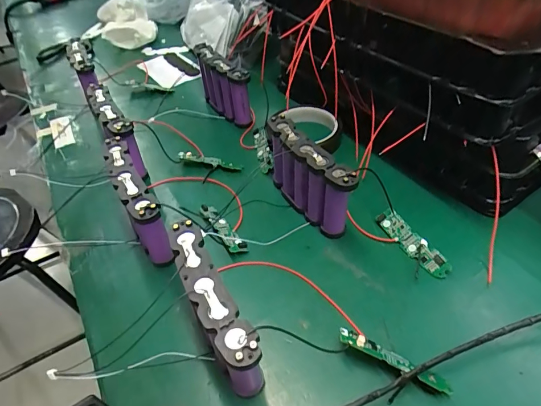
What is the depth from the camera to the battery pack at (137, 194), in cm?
37.3
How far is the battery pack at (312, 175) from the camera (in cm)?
37.5
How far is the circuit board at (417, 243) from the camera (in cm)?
35.2
